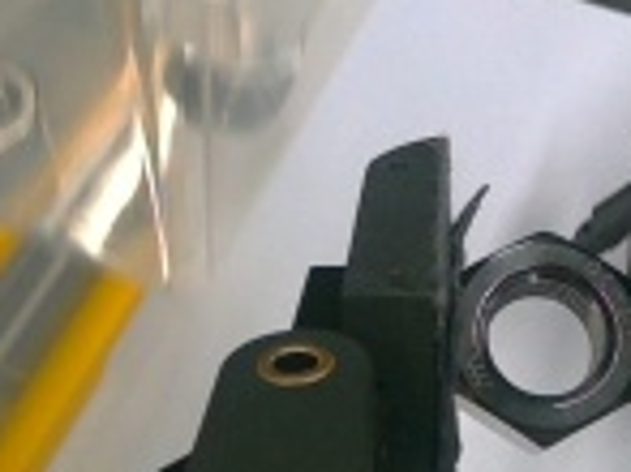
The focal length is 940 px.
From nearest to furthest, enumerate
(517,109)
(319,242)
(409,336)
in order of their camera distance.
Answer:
(409,336) → (319,242) → (517,109)

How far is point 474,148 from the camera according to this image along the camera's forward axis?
0.46 m

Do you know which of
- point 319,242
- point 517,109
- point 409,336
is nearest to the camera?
point 409,336

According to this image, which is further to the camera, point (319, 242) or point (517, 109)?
point (517, 109)

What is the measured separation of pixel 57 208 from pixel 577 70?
387 mm

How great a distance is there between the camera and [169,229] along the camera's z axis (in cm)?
15.8

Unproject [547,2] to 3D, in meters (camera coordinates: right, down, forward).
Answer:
(0.134, -0.135, 0.519)

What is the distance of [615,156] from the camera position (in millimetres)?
462

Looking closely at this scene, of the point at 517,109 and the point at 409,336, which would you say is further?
the point at 517,109

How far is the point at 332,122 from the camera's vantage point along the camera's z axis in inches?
18.46

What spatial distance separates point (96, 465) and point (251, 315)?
8.4cm

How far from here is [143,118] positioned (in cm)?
13.4

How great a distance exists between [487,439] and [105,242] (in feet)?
0.84

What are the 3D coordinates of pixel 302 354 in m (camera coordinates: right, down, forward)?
(-0.001, 0.009, 0.073)

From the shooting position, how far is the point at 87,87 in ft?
0.43

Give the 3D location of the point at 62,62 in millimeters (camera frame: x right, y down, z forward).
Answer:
(-33, -23, 129)

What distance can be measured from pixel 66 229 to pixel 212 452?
0.11 m

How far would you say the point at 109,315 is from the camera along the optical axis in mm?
384

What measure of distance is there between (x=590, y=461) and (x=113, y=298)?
8.03 inches

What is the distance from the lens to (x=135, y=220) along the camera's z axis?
0.16 m

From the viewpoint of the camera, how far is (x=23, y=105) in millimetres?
142

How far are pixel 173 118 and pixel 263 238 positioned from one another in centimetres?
30.0
